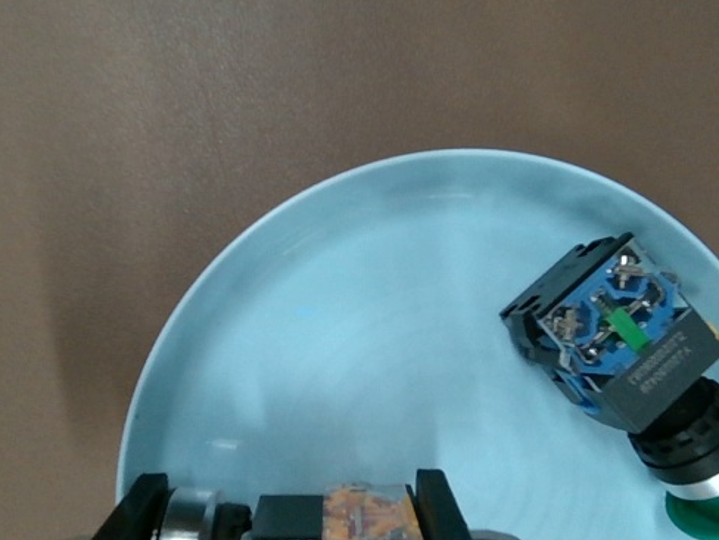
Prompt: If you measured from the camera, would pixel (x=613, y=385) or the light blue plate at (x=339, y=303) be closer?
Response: Pixel (x=613, y=385)

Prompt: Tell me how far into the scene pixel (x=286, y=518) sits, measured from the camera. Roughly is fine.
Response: 13 cm

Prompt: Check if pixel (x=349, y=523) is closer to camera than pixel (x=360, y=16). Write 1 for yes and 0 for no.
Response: 1

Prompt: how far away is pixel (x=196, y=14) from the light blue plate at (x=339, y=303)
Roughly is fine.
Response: 9 cm

